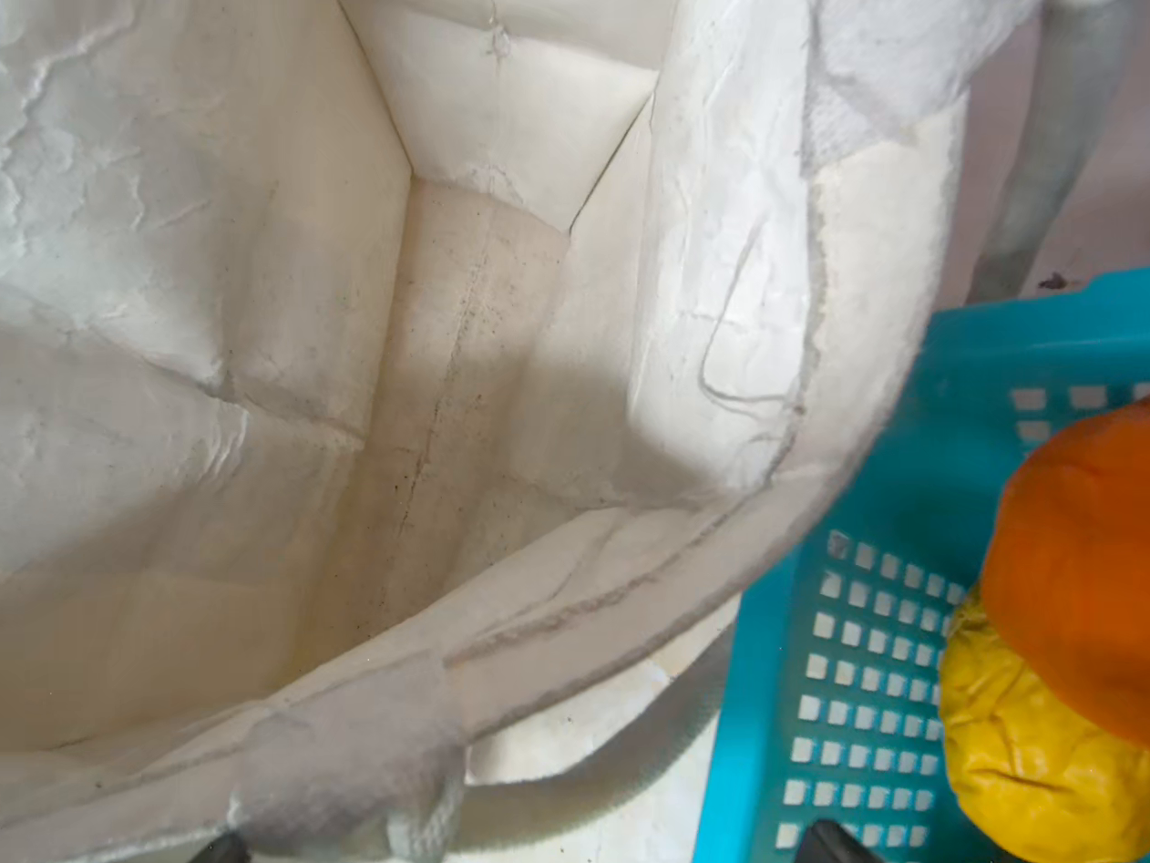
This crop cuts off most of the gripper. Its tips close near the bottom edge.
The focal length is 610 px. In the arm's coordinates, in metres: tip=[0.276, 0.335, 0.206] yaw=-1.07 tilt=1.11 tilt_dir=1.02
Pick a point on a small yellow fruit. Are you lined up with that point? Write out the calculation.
Small yellow fruit: pixel (1074, 799)
Where the gripper would land if lowered straight down: (517, 858)
Offset right in the image ~ 0.056 m
Offset up in the image ~ 0.007 m
Image right, in the arm's axes = (cos(yaw), sin(yaw)) = (cos(-1.07), sin(-1.07)) = (0.480, -0.877)
Image up, in the arm's axes = (-sin(yaw), cos(yaw)) = (0.877, 0.480)
Move = offset right * image right + offset up * image up = 0.056 * (0.480, -0.877) + 0.007 * (0.877, 0.480) = (0.033, -0.046) m
Goal = tip + move = (0.276, 0.335) + (0.033, -0.046) = (0.309, 0.289) m
Distance to move = sqrt(0.033**2 + (-0.046)**2) = 0.057 m
Lined up (within 0.02 m)? 0.057 >= 0.02, so no
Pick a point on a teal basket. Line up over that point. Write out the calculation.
Teal basket: pixel (832, 621)
Where the gripper would land if lowered straight down: (517, 858)
Offset right in the image ~ 0.021 m
Offset up in the image ~ 0.050 m
Image right, in the arm's axes = (cos(yaw), sin(yaw)) = (cos(-1.07), sin(-1.07)) = (0.480, -0.877)
Image up, in the arm's axes = (-sin(yaw), cos(yaw)) = (0.877, 0.480)
Move = offset right * image right + offset up * image up = 0.021 * (0.480, -0.877) + 0.050 * (0.877, 0.480) = (0.054, 0.006) m
Goal = tip + move = (0.276, 0.335) + (0.054, 0.006) = (0.330, 0.341) m
Distance to move = sqrt(0.054**2 + 0.006**2) = 0.054 m
Lined up before moving (within 0.02 m)? 0.054 >= 0.02, so no
